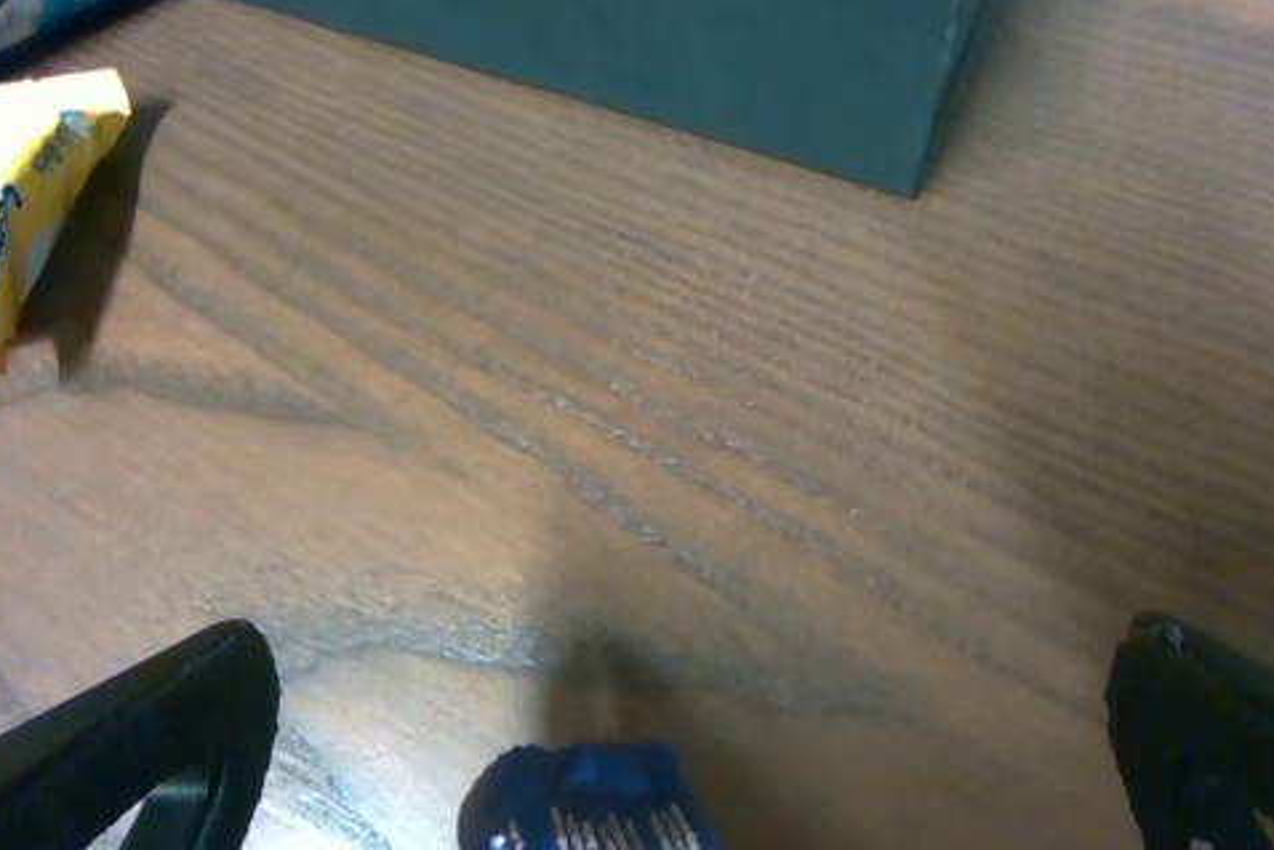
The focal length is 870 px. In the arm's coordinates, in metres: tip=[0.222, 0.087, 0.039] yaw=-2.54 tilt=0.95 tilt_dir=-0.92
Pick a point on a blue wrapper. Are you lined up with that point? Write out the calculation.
Blue wrapper: pixel (595, 798)
Spot straight below the gripper: (706, 739)
Offset right in the image: about -0.014 m
Offset up in the image: about -0.010 m
Image right, in the arm's axes = (cos(yaw), sin(yaw)) = (cos(-2.54), sin(-2.54)) = (-0.824, -0.566)
Image up, in the arm's axes = (-sin(yaw), cos(yaw)) = (0.566, -0.824)
Move = offset right * image right + offset up * image up = -0.014 * (-0.824, -0.566) + (-0.010) * (0.566, -0.824) = (0.006, 0.016) m
Target = tip + move = (0.222, 0.087) + (0.006, 0.016) = (0.228, 0.103) m
Distance to move = sqrt(0.006^2 + 0.016^2) = 0.017 m
Lined up (within 0.02 m)? 0.017 < 0.02, so yes
